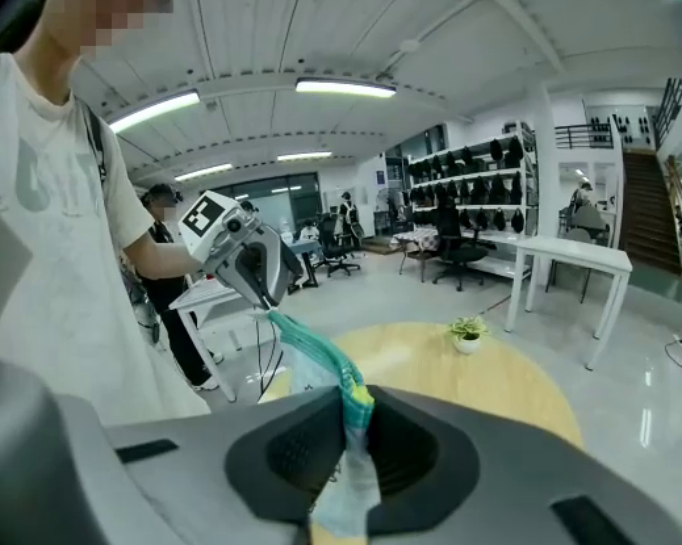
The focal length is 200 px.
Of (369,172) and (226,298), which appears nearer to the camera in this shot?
(226,298)

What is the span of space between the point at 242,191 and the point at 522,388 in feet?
20.78

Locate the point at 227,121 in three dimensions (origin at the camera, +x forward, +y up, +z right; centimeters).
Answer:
(261.2, 245.9, -185.3)

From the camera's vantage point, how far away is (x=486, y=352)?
0.36 m

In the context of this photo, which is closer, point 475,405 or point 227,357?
point 475,405

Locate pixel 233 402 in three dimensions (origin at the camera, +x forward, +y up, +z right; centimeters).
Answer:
(121.1, -94.7, -82.3)

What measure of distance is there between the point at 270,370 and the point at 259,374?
95 millimetres

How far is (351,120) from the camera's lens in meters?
3.43

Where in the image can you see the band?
[316, 344]

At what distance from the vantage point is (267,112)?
2680 millimetres

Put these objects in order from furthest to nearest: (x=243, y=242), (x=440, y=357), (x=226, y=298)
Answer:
1. (x=226, y=298)
2. (x=440, y=357)
3. (x=243, y=242)

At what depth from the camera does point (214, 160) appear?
3.94m

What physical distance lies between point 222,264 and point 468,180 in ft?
10.07

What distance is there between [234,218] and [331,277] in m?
3.41

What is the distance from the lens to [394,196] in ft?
19.35

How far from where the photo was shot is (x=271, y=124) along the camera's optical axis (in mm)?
3103

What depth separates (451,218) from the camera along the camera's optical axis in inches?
96.24

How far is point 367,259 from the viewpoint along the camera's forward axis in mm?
4437
